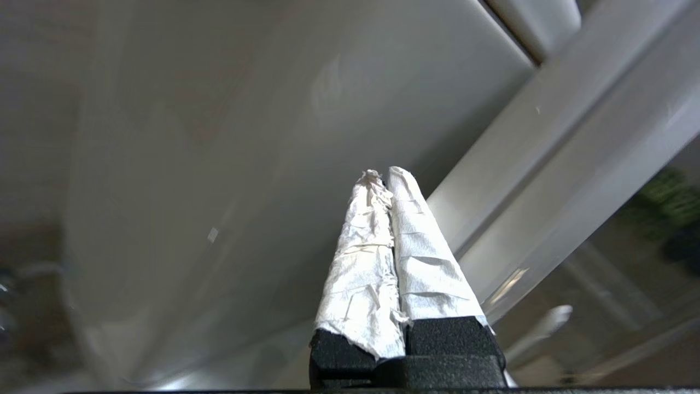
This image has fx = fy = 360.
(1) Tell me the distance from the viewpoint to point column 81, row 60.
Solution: 0.313 meters
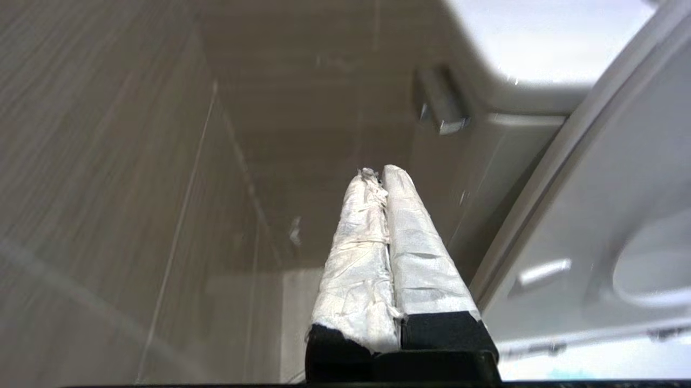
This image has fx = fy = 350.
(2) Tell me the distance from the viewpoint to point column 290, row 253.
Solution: 0.939 meters
